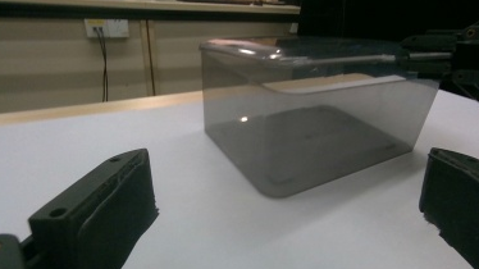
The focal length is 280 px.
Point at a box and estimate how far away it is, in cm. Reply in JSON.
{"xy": [316, 106], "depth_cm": 21.4}
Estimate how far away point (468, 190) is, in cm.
7.2
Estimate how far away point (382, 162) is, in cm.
31.0
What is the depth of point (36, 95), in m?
1.21
